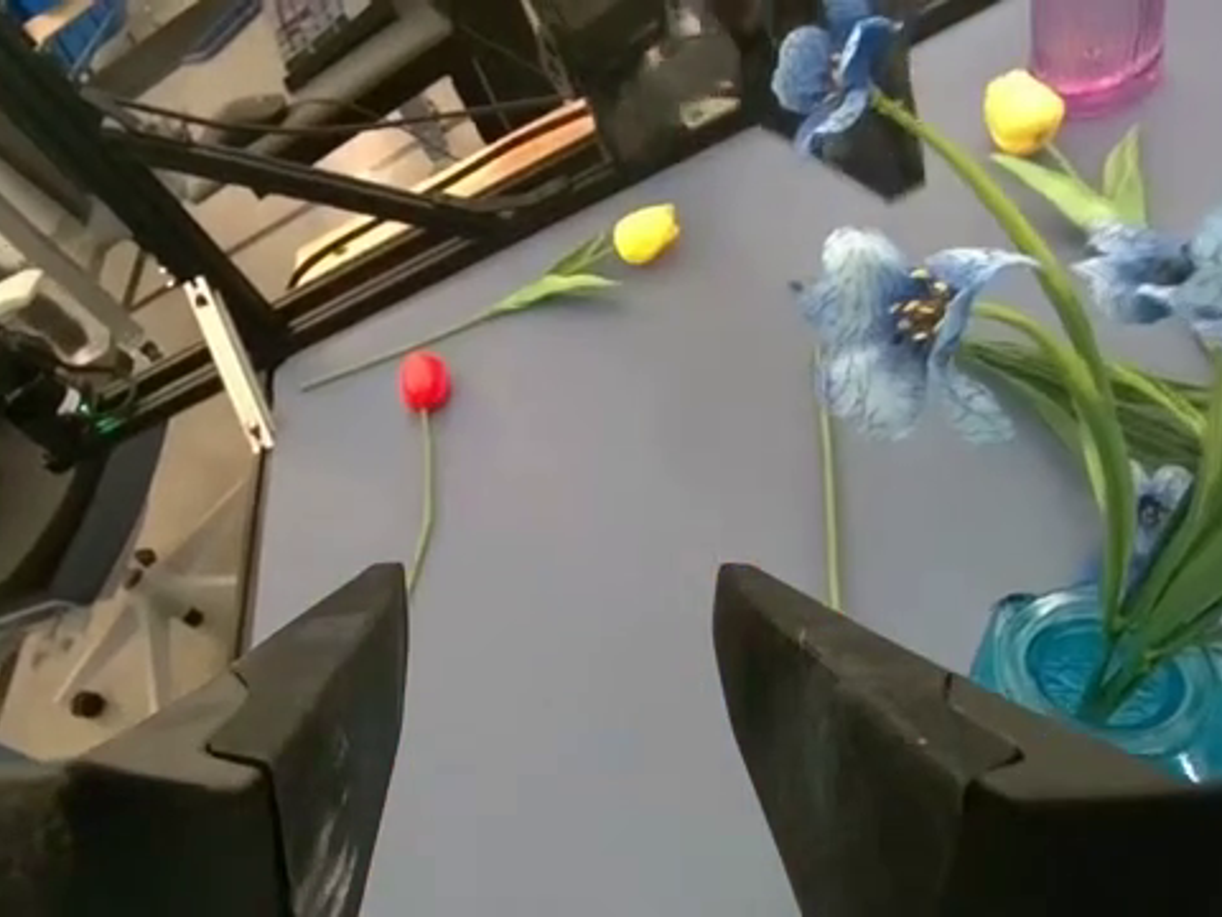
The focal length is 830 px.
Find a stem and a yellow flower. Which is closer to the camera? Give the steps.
Stem: at (462, 327), depth ≈ 66.0 cm
Yellow flower: at (1022, 100), depth ≈ 46.2 cm
Depths: 46.2 < 66.0
Closer to the camera: yellow flower
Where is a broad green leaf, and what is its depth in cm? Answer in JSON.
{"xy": [1083, 205], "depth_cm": 42.5}
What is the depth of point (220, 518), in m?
2.100
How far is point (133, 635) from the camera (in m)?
1.943
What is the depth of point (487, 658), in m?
0.456
